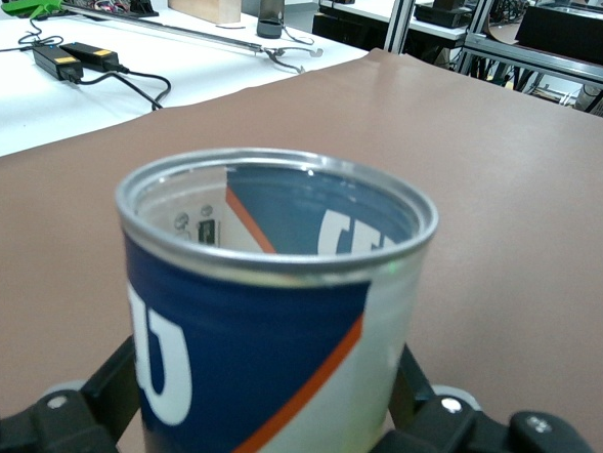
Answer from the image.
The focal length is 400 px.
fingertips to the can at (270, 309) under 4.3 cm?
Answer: No
